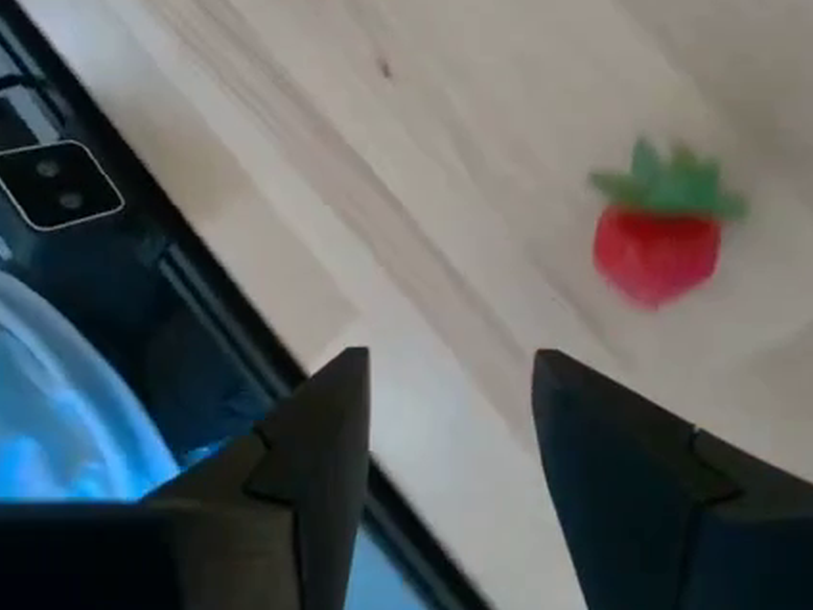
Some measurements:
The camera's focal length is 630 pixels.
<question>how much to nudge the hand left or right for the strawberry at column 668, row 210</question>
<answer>About 6.4 centimetres to the right.</answer>
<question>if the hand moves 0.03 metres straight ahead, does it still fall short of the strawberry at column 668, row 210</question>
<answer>yep</answer>
